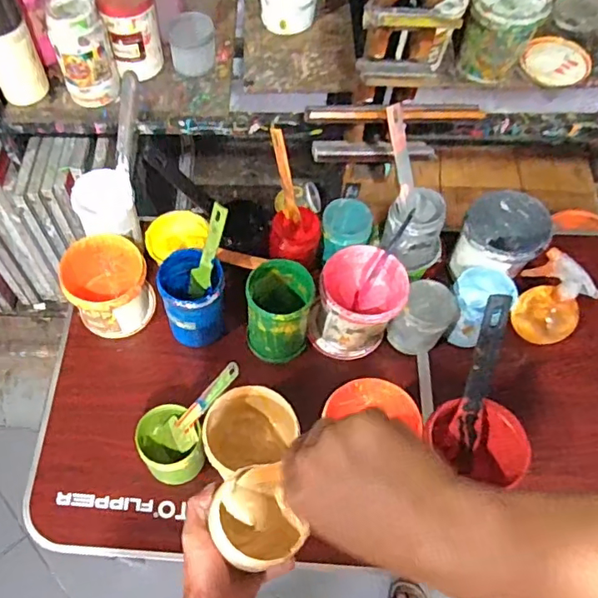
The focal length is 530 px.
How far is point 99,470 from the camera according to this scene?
29.77 inches

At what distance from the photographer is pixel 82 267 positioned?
0.830 meters

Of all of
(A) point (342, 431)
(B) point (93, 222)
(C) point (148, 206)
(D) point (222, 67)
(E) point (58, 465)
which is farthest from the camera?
(C) point (148, 206)

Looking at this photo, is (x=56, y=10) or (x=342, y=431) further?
(x=56, y=10)

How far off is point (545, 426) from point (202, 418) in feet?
1.759

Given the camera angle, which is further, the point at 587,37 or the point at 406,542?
the point at 587,37

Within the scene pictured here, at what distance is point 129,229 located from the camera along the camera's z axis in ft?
2.844

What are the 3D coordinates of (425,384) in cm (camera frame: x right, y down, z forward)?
(19.7, 14.0, 87.6)

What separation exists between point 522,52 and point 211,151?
40.93 inches

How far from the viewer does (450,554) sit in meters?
0.255

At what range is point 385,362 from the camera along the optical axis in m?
0.894

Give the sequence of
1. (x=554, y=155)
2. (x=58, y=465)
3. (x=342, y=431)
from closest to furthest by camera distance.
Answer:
(x=342, y=431), (x=58, y=465), (x=554, y=155)

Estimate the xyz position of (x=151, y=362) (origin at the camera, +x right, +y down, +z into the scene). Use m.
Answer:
(-0.249, 0.109, 0.869)

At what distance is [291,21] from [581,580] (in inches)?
43.78

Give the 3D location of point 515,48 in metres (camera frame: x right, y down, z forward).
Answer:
(0.376, -0.438, 1.067)

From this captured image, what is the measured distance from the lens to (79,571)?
1275mm

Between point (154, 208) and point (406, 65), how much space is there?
0.797 meters

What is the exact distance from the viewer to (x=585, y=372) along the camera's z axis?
905 millimetres

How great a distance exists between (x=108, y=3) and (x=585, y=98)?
1470 mm

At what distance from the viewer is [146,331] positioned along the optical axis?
88.6 cm

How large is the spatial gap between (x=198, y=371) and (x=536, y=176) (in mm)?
1454

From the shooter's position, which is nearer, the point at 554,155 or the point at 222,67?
the point at 222,67

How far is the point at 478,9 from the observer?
101.7 centimetres
